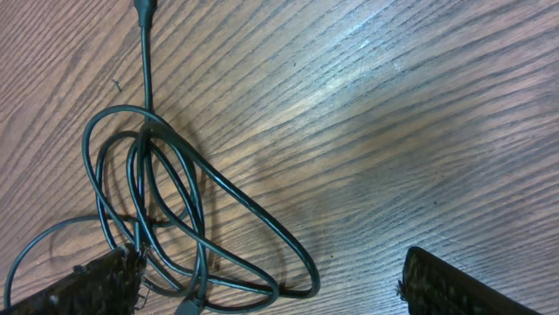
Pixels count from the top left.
For the fingers to line up with the black plug located at (x=144, y=17), the hand should shift nine centimetres left.
The along-axis distance from the fingertips to the black plug located at (x=144, y=17) works out to thirteen centimetres.
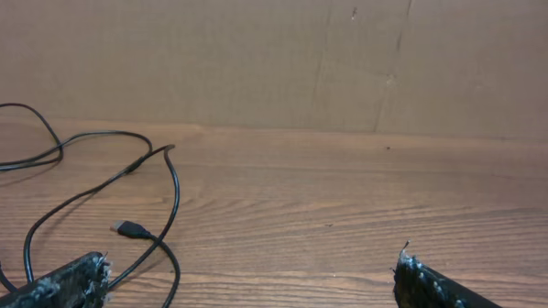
For the fingers to line up with the small plug located at (x=127, y=228), the hand should shift fourteen centimetres left.
The along-axis distance from the fingertips to the small plug located at (x=127, y=228) works out to twenty centimetres.
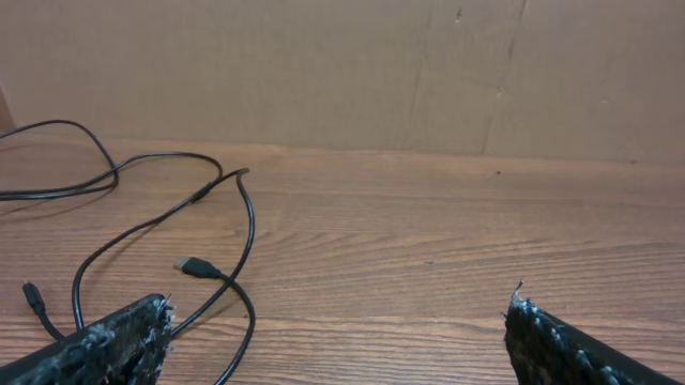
For the fingers to line up with the small plug located at (x=194, y=266), the hand should shift fourteen centimetres left.
The along-axis distance from the fingertips to the small plug located at (x=194, y=266) works out to twenty centimetres.
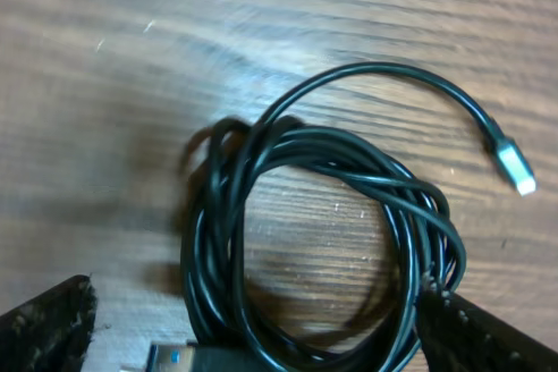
For the fingers to line up with the small plug located at (x=512, y=161), the hand should shift twelve centimetres right.
The along-axis distance from the fingertips to the small plug located at (x=512, y=161) works out to eight centimetres.
